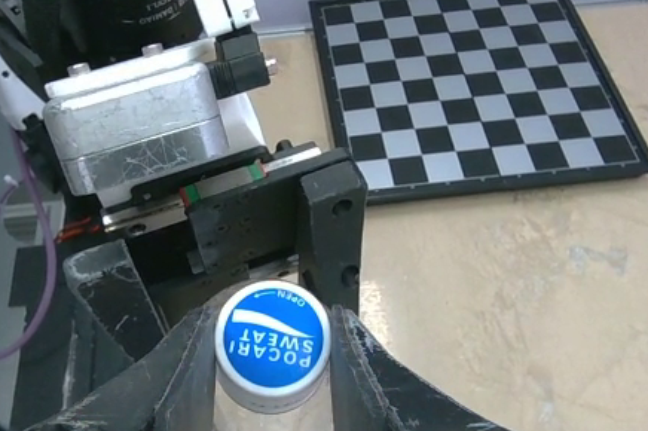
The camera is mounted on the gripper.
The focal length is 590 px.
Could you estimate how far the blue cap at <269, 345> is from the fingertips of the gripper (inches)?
The gap is 0.5 in.
